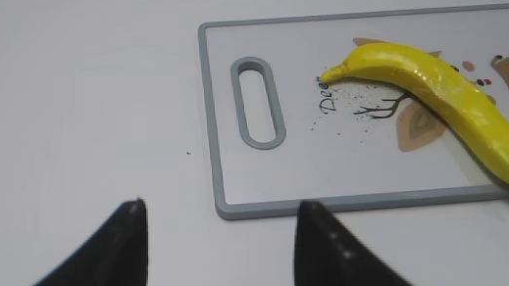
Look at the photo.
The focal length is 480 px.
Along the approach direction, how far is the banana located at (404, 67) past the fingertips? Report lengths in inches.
Approx. 12.5 in.
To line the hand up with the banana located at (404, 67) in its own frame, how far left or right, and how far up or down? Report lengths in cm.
Right 16.7 cm / down 4.3 cm.
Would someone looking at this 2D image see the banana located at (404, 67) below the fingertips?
No.
